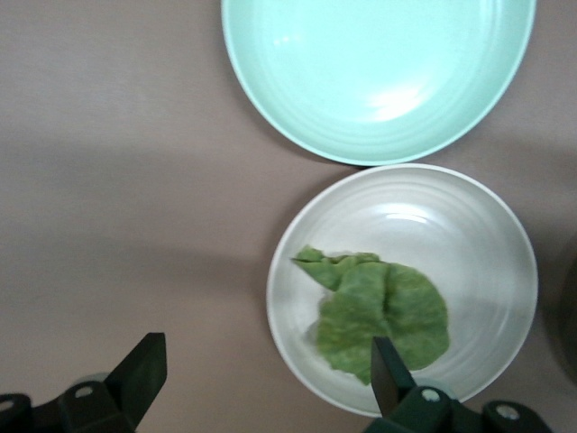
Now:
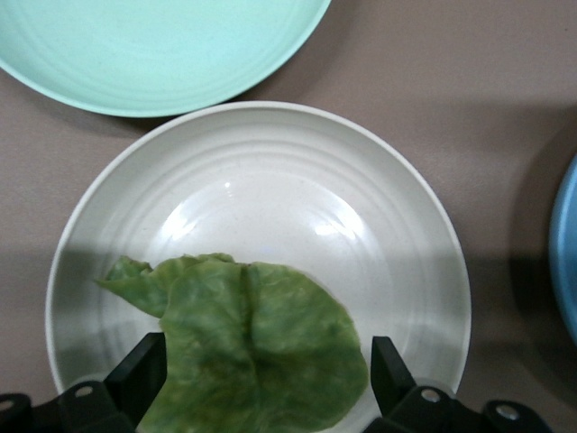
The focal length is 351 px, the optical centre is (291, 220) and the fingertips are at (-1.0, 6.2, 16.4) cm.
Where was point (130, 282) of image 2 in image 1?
[315, 265]
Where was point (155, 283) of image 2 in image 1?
[332, 268]
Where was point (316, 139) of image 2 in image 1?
[456, 190]
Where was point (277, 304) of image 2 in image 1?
[407, 294]
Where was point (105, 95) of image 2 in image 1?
[314, 132]
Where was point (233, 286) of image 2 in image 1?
[383, 278]
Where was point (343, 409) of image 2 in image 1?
[431, 361]
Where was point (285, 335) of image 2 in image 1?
[408, 313]
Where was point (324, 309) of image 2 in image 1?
[433, 301]
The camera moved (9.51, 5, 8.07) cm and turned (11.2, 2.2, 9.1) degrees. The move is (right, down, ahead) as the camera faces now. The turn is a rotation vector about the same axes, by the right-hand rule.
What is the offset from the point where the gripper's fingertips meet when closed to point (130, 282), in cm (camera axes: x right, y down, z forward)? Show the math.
Match in image 1: (315, 265)
Lens distortion: small
Corrected for the turn = (315, 265) rotated by (-11.2, -2.2, -9.1) degrees = (315, 333)
Disparity in x = 315 - 130 = 185 px
Pixels from centre = 315 - 291 = 24 px
Depth = (focal length · move right - pixels from centre · move ahead) / disparity = (351 · 9.51 - 24 · 8.07) / 185 = (3338.01 - 193.68) / 185 = 3144.33 / 185 = 17.0 cm
Right of the camera = (x - centre x) · depth / focal length = (130 - 291) · 17.0 / 351 = -7.8 cm
Down from the camera = (y - centre y) · depth / focal length = (282 - 220) · 17.0 / 351 = 3.0 cm
Offset = (right, down, depth) - fingertips = (-7.8, 3.0, 17.0) - (-1.0, 6.2, 16.4) = (-6.8, -3.2, 0.6) cm
Is that point where the fingertips would close? no
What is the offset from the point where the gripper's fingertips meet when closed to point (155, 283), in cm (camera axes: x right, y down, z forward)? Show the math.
Match in image 1: (332, 268)
Lens distortion: small
Corrected for the turn = (332, 268) rotated by (-11.2, -2.2, -9.1) degrees = (333, 334)
Disparity in x = 333 - 155 = 178 px
Pixels from centre = 333 - 291 = 42 px
Depth = (focal length · move right - pixels from centre · move ahead) / disparity = (351 · 9.51 - 42 · 8.07) / 178 = (3338.01 - 338.94) / 178 = 2999.07 / 178 = 16.8 cm
Right of the camera = (x - centre x) · depth / focal length = (155 - 291) · 16.8 / 351 = -6.5 cm
Down from the camera = (y - centre y) · depth / focal length = (283 - 220) · 16.8 / 351 = 3.0 cm
Offset = (right, down, depth) - fingertips = (-6.5, 3.0, 16.8) - (-1.0, 6.2, 16.4) = (-5.5, -3.2, 0.4) cm
Is that point where the fingertips would close? no
